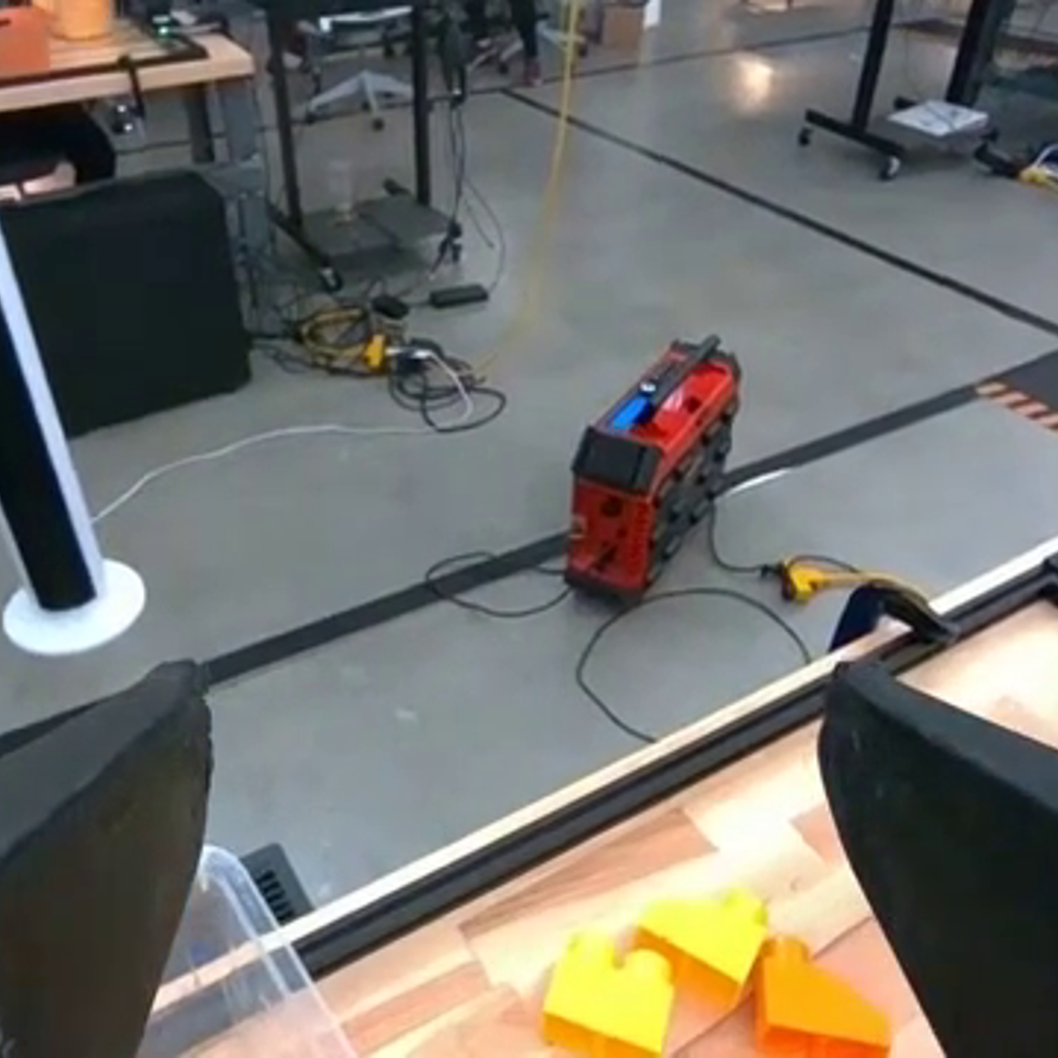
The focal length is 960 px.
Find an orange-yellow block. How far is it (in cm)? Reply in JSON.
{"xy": [606, 1000], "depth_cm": 51.0}
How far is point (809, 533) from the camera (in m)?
2.213
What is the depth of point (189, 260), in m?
2.531
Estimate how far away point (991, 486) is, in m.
2.338
